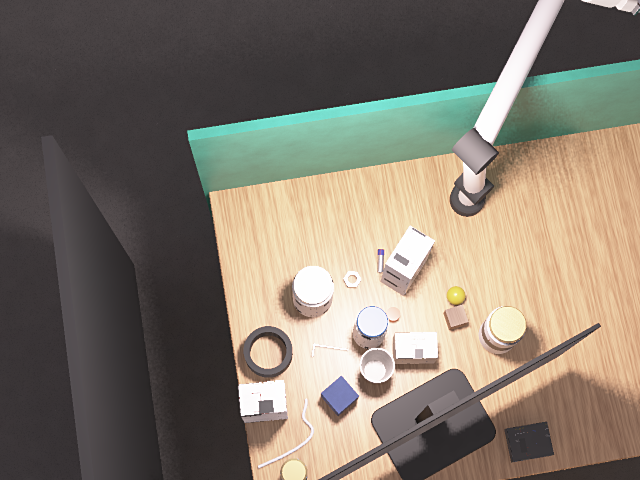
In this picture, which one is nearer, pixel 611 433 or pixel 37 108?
pixel 611 433

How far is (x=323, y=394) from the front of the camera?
2.36 m

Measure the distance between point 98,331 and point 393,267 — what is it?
0.59 m

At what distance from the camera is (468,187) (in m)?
2.33

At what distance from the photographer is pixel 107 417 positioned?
2203mm

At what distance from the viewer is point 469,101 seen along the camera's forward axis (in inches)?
88.28

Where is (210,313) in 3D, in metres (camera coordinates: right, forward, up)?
(-0.288, 3.070, -0.193)

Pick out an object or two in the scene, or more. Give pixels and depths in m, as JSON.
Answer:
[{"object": "monitor", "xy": [447, 434], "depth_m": 2.390}, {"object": "box", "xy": [415, 348], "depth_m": 2.363}]

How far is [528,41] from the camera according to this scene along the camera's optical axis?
2152mm

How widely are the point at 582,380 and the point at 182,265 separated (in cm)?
115.4

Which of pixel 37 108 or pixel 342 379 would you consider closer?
pixel 342 379

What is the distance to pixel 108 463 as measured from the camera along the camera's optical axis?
2125mm

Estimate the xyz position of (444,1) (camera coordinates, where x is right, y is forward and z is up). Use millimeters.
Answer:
(352, 3297, 674)

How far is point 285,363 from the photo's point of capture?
2383 millimetres

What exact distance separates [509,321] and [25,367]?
1.36 m

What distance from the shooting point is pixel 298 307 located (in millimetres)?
2409

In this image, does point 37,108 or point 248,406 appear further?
point 37,108

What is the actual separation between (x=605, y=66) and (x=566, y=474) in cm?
119.5
